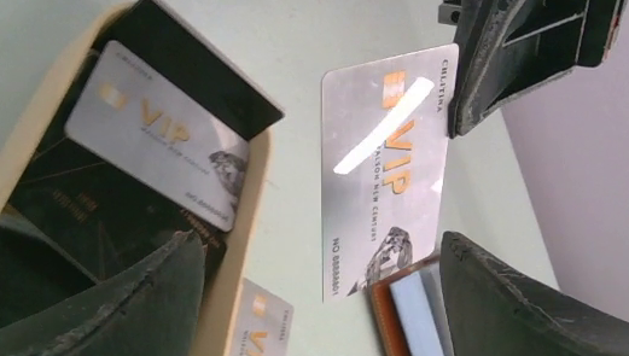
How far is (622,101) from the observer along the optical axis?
2.460 feet

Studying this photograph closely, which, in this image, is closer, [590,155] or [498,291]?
[498,291]

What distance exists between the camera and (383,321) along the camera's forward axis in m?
0.37

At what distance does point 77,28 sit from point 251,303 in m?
0.17

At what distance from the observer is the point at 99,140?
0.679ft

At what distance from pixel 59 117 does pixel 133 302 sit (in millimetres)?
127

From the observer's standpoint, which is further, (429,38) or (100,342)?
(429,38)

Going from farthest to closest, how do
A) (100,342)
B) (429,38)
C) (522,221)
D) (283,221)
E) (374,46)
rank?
(522,221) > (429,38) > (374,46) > (283,221) > (100,342)

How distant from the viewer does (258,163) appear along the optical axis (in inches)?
10.47

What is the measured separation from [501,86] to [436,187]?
0.154 feet

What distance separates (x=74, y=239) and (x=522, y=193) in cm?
69.3

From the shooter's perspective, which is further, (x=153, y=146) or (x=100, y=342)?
(x=153, y=146)

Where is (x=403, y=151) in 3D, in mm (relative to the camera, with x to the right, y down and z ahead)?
(29, -9, 169)

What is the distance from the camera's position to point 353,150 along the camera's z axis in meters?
0.16

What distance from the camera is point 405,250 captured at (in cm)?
19.3

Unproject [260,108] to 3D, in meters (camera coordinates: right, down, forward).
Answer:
(-0.027, -0.035, 0.259)

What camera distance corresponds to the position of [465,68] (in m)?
0.18

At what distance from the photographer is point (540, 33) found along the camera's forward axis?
20.9cm

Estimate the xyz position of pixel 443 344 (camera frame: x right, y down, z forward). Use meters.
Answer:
(0.106, 0.137, 0.422)

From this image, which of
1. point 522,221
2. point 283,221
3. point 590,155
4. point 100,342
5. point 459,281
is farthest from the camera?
point 590,155

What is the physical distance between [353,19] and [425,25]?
0.610ft

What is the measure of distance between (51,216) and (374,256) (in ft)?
0.38

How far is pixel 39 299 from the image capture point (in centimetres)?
17.8
